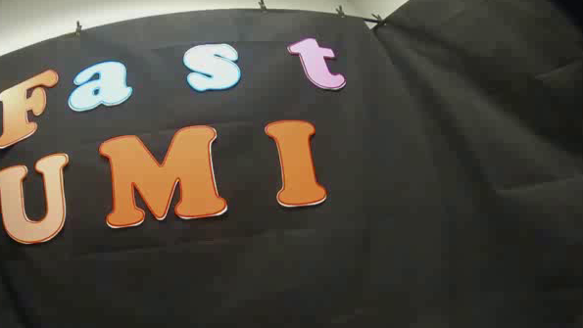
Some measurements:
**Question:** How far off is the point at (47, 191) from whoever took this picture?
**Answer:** 86.0 centimeters.

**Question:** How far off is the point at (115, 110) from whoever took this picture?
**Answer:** 101.1 centimeters.

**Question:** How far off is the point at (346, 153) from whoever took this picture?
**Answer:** 119.4 centimeters.

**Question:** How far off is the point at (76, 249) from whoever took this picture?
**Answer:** 83.5 centimeters.

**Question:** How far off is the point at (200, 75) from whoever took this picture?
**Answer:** 114.2 centimeters.

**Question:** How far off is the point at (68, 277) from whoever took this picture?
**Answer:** 80.3 centimeters.

